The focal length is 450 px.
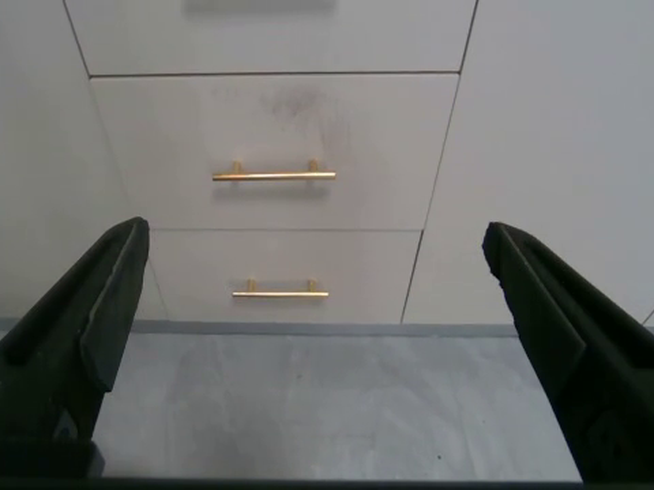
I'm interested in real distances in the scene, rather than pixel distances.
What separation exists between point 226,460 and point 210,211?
0.400 meters

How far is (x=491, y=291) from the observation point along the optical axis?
775 mm

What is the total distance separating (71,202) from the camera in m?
0.577

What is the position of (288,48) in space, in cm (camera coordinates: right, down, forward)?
(-4.1, -20.5, 46.1)

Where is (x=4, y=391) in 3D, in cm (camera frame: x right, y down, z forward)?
(-5.8, 2.6, 7.5)

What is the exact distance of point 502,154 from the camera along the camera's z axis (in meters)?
0.575

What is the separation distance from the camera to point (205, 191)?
582mm

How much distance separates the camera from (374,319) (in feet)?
2.665

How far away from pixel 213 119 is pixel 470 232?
0.397 m

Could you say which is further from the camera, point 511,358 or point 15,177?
point 511,358

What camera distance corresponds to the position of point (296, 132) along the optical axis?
53.2cm

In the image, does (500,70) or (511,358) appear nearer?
(500,70)

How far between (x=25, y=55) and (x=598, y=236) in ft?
2.560

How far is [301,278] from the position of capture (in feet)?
2.354

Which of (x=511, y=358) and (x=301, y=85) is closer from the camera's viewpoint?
(x=301, y=85)

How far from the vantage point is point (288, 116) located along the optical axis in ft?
1.690

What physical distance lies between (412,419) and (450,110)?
0.505 meters

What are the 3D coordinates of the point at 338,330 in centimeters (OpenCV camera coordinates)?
(2.1, 16.2, 85.4)

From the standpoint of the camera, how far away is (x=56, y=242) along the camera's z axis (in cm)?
62.9

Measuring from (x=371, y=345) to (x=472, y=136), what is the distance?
0.438m

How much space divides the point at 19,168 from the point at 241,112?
0.986ft
